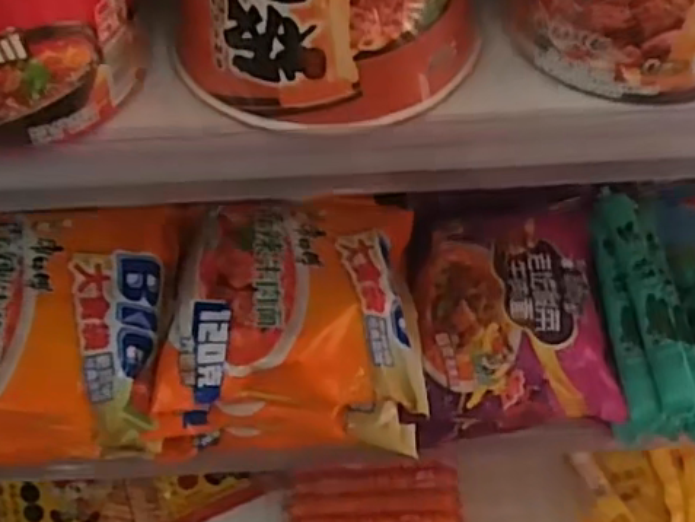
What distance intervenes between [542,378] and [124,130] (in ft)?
1.066

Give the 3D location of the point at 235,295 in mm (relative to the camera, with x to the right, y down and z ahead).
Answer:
(-70, 21, 515)

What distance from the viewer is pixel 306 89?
1.109 ft

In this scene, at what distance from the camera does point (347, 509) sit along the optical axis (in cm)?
78.7

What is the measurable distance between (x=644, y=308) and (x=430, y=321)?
5.56 inches

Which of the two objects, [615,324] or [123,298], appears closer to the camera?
[123,298]

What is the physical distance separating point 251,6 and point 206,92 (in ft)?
0.183

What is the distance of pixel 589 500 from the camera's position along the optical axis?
809 millimetres

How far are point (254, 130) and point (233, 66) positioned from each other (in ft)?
0.104

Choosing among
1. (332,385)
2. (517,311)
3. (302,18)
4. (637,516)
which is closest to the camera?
(302,18)

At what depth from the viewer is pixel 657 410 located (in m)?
0.536

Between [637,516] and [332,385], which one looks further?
[637,516]

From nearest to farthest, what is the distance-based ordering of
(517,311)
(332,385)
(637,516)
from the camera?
(332,385)
(517,311)
(637,516)

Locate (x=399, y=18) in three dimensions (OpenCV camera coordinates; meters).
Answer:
(0.020, -0.094, 0.323)

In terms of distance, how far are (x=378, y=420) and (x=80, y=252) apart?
21.8 cm

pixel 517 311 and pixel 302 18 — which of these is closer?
pixel 302 18

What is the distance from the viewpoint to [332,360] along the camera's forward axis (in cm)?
49.7

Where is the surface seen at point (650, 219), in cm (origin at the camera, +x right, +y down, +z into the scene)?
(22.6, -3.1, 62.1)

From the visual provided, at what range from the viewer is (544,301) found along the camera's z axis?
566 mm

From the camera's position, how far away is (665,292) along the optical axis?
0.561m

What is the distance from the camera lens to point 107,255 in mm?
525

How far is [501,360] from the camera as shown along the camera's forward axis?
1.805 ft

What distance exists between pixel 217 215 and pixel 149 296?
74mm
